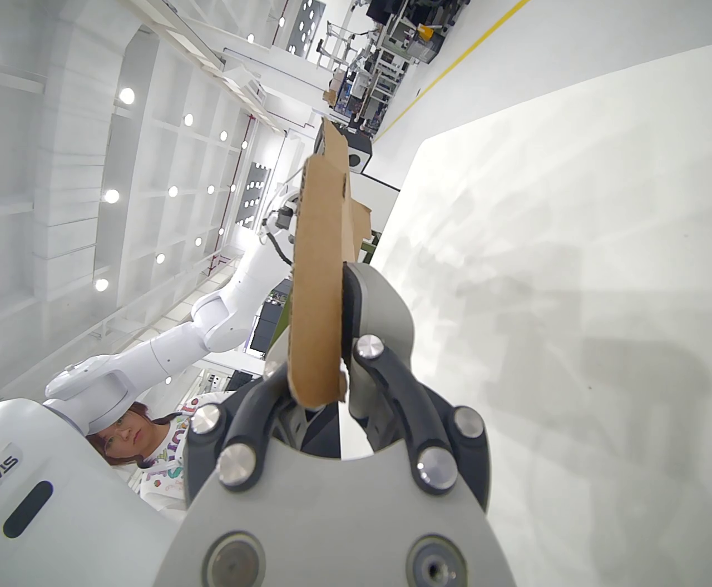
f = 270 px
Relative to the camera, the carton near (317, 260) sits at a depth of 3.6 inches.
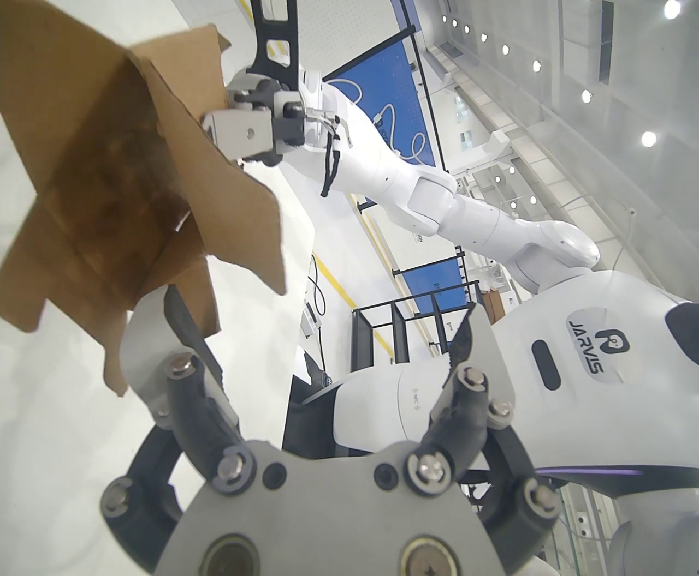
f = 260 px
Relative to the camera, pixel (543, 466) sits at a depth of 13.0 inches.
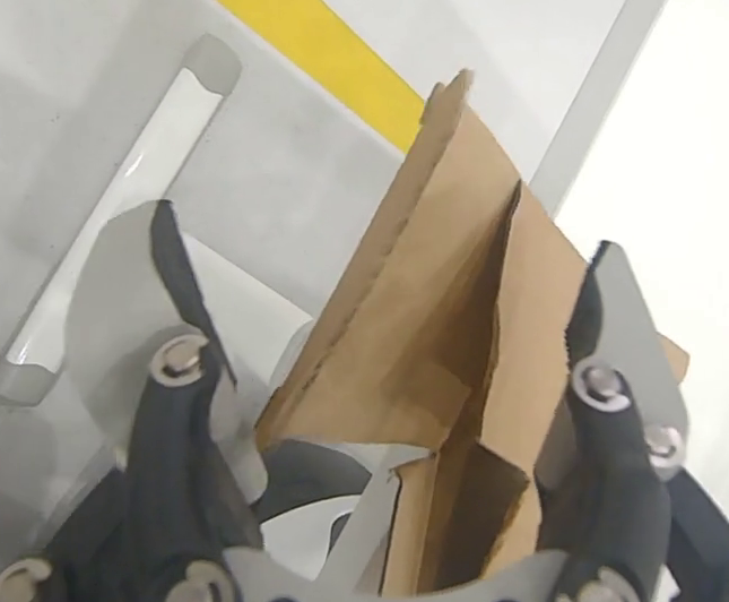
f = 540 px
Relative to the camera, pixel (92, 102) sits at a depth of 23.8 inches.
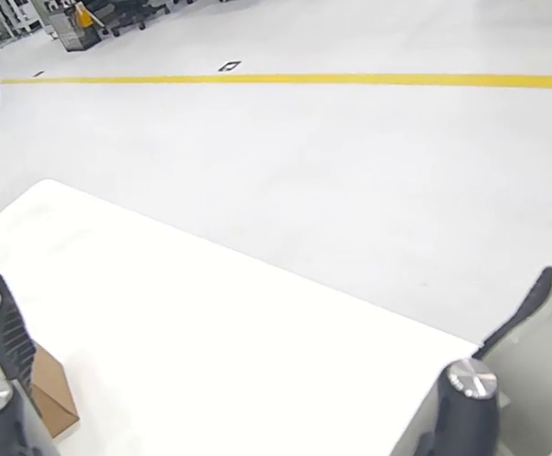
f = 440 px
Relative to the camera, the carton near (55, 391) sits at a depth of 15.4 inches.
